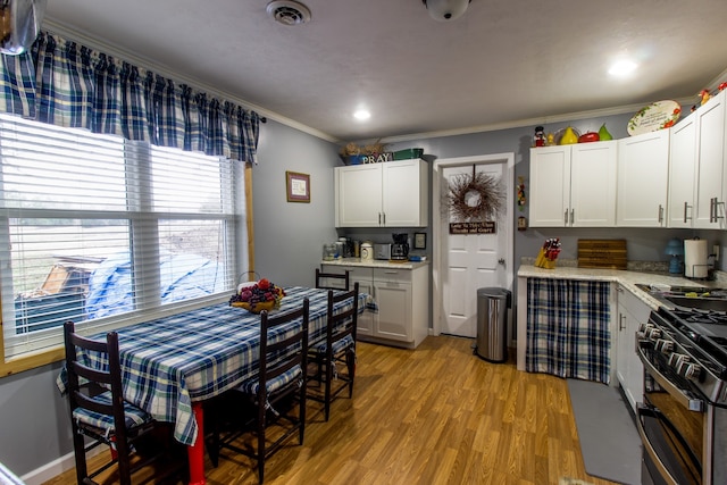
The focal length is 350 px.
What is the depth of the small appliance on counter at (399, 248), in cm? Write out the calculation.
Edges: (399, 233), (399, 260)
True size ≈ 32.8 cm
Size in pixels = 260 - 233 = 27 px
Depth = focal length * true size / size in pixels = 350 * 32.8 / 27 = 425.2 cm
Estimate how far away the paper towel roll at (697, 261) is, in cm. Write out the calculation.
Edges: (695, 239), (696, 278)
True size ≈ 31.1 cm
Size in pixels = sqrt((696 - 695)^2 + (278 - 239)^2) = 39 px
Depth = focal length * true size / size in pixels = 350 * 31.1 / 39 = 279.1 cm
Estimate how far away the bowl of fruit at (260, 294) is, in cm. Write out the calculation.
Edges: (230, 305), (285, 291)
True size ≈ 39.1 cm
Size in pixels = sqrt((285 - 230)^2 + (305 - 291)^2) = 57 px
Depth = focal length * true size / size in pixels = 350 * 39.1 / 57 = 240.1 cm
